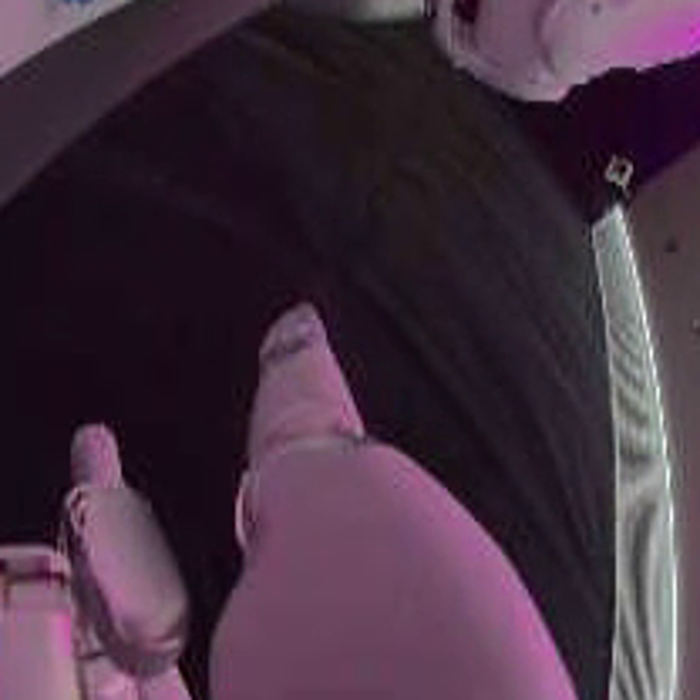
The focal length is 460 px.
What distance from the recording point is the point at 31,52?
0.685ft

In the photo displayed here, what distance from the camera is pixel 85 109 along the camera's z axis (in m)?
0.318

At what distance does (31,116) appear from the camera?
0.812ft

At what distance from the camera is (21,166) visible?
0.878 feet
